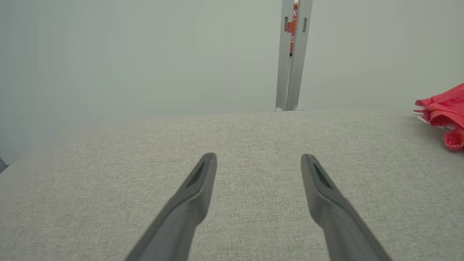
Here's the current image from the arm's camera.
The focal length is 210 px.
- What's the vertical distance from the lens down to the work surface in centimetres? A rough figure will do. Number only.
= 16
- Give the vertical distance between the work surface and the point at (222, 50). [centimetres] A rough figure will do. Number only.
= 4
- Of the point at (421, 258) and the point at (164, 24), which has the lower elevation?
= point at (421, 258)
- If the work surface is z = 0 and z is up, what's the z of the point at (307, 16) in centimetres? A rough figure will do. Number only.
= 12
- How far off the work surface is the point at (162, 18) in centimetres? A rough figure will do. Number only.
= 13
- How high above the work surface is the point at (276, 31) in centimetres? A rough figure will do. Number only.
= 9
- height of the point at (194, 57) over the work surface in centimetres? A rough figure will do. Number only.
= 3
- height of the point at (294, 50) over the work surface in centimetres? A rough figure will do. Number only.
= 3
